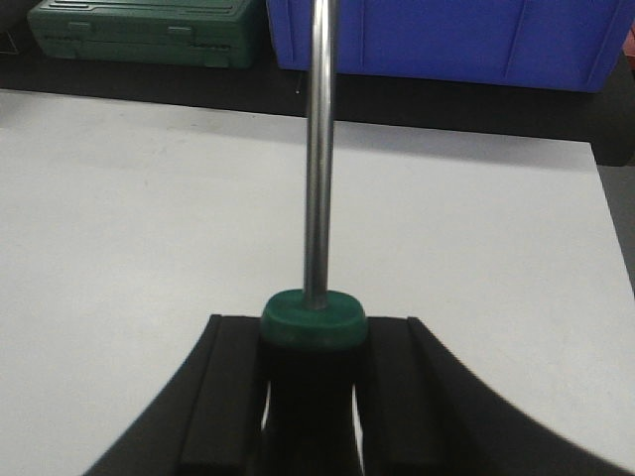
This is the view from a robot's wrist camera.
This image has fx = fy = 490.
Pixel (72, 373) lies at roughly 17 inches from the camera.
Pixel (67, 104) lies at roughly 30 inches from the camera.
Pixel (313, 76) lies at roughly 4 inches from the camera.
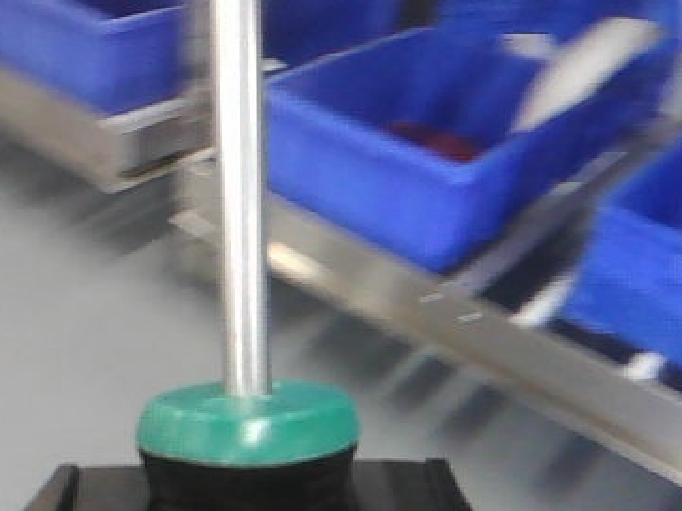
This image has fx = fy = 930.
Pixel (521, 194) lies at roughly 53 inches from the camera.
Pixel (543, 361) lies at roughly 45 inches from the camera.
Pixel (0, 250) lies at roughly 69 inches from the camera.
